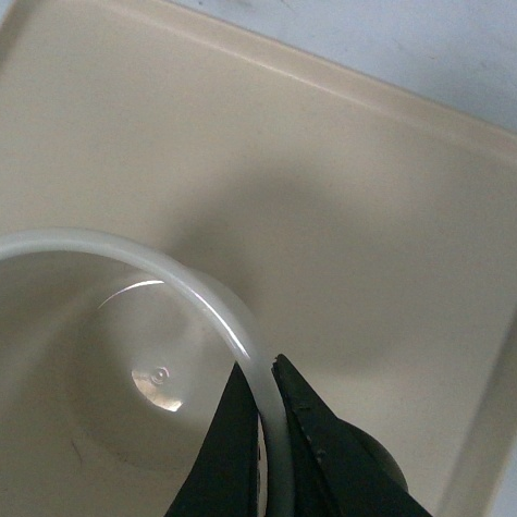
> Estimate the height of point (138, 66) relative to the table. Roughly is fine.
0 cm
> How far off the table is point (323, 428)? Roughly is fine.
13 cm
